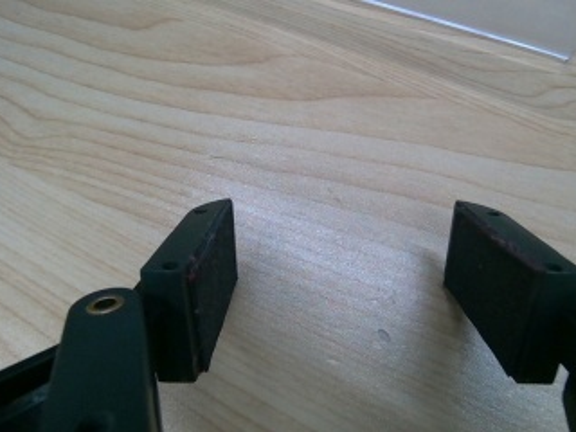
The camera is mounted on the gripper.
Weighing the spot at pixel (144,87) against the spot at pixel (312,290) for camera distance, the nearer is the spot at pixel (312,290).
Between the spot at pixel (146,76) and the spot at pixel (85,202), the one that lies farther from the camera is the spot at pixel (146,76).
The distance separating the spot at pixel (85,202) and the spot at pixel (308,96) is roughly 0.081 m.
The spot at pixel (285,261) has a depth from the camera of 0.109 m.
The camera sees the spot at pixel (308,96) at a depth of 0.140 m.
